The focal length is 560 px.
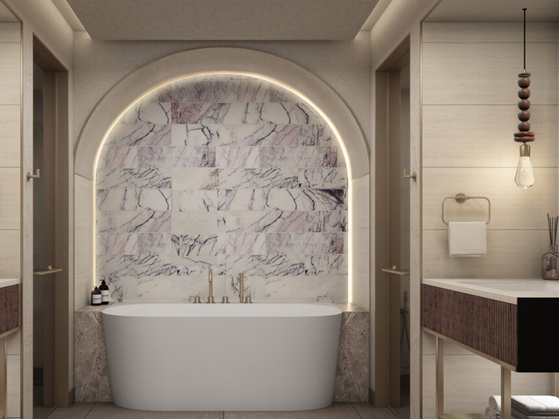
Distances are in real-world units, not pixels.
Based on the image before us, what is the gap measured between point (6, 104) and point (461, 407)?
9.16 feet

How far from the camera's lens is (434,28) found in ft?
9.99

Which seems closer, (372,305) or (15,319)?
(15,319)

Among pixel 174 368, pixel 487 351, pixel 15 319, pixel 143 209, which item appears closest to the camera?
pixel 487 351

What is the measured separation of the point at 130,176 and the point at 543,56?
2.78 m

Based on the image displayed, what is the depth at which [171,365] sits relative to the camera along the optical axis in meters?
3.52

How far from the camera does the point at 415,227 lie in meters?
3.18

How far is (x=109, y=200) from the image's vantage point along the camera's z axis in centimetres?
417

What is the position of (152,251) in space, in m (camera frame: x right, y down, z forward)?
(-0.97, 0.32, 4.19)

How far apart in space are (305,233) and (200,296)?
0.93 meters

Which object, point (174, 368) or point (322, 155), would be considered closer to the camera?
point (174, 368)

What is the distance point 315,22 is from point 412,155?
3.56 feet

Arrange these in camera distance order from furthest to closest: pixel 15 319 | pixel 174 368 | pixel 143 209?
1. pixel 143 209
2. pixel 174 368
3. pixel 15 319

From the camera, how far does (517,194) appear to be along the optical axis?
120 inches

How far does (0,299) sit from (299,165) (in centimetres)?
242

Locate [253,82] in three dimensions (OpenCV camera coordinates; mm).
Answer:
(-203, -967, 4283)

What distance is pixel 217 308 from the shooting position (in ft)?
12.8

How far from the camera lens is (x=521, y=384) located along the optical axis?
288 cm

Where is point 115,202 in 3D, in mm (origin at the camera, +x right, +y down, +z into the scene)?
(-1250, -52, 4172)

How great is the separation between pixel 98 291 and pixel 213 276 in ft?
2.82

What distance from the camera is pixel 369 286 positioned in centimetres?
395

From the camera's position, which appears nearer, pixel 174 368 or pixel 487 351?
pixel 487 351

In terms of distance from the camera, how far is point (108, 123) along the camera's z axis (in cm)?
401
